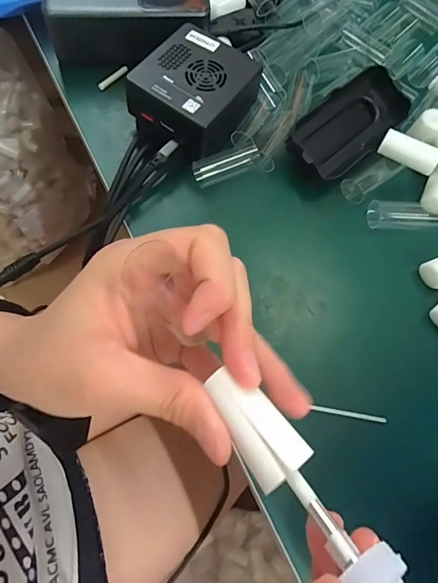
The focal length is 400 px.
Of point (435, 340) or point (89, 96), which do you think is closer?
point (435, 340)

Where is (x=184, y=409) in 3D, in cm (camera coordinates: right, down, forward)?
(-1.2, 4.0, 14.8)

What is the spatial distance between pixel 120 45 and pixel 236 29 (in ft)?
0.335

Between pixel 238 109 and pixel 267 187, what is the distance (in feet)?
0.205

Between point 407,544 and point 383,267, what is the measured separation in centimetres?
17.0

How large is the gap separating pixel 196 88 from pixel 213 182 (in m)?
0.068

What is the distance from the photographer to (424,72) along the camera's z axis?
13.73 inches

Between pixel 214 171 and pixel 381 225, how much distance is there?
0.132 m

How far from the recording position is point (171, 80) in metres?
0.269

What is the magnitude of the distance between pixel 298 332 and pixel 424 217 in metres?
0.128

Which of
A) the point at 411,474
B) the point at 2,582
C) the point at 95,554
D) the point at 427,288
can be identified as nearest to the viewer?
the point at 411,474

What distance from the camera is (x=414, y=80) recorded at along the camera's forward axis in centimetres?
34.8

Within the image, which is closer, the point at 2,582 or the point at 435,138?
the point at 435,138

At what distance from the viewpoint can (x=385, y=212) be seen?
304mm

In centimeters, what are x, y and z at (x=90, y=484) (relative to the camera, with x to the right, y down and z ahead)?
(-12.9, 18.8, 42.2)

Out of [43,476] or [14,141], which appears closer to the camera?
[43,476]

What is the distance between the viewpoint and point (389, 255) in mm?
303

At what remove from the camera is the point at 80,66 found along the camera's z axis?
1.074 feet

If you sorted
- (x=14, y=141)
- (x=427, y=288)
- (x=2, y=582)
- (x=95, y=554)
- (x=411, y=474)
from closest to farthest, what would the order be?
(x=411, y=474) < (x=427, y=288) < (x=2, y=582) < (x=95, y=554) < (x=14, y=141)

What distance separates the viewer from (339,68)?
33.8cm

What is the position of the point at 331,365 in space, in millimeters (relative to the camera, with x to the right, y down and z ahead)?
(79, 49, 298)

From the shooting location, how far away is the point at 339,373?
0.296 meters

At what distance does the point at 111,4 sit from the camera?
28.3 cm
